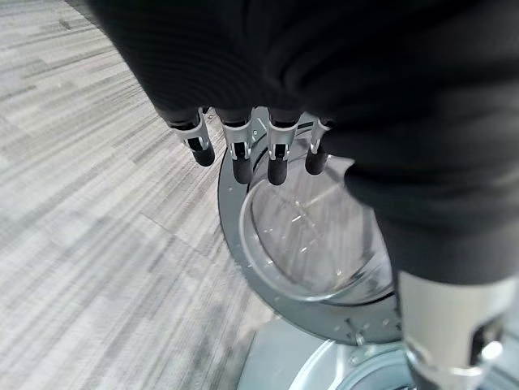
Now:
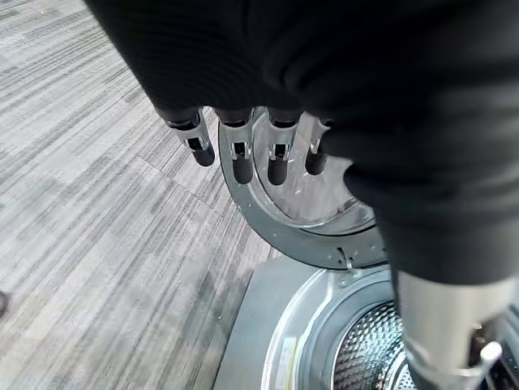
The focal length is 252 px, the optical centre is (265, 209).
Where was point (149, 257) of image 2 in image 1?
[142, 322]
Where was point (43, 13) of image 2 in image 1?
[60, 86]
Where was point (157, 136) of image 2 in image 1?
[162, 192]
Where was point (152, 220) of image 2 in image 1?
[148, 280]
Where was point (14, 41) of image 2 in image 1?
[30, 112]
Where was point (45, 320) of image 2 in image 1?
out of view
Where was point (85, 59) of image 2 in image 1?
[97, 126]
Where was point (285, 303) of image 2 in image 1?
[288, 379]
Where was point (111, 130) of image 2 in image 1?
[115, 190]
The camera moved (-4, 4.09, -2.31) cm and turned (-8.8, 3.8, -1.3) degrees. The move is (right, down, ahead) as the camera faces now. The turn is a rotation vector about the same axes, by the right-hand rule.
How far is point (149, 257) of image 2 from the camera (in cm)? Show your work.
In image 1: (142, 322)
Lens distortion: small
With the camera's turn undone = (142, 322) rotated by (8.8, -3.8, 1.3) degrees = (126, 278)
Disparity in x = 126 - 149 = -23 px
Pixels from centre = 126 - 265 = -139 px
Depth = (focal length * move right - pixels from centre * move ahead) / disparity = (252 * (-4) - (-139) * (-2.31)) / (-23) = (-1008 - 321.09) / (-23) = -1329.09 / (-23) = 57.8 cm
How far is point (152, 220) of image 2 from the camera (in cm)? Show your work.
In image 1: (148, 280)
Lens distortion: small
With the camera's turn undone = (148, 280) rotated by (8.8, -3.8, 1.3) degrees = (130, 238)
Disparity in x = 130 - 152 = -22 px
Pixels from centre = 130 - 265 = -135 px
Depth = (focal length * move right - pixels from centre * move ahead) / disparity = (252 * (-4) - (-135) * (-2.31)) / (-22) = (-1008 - 311.85) / (-22) = -1319.85 / (-22) = 60.0 cm
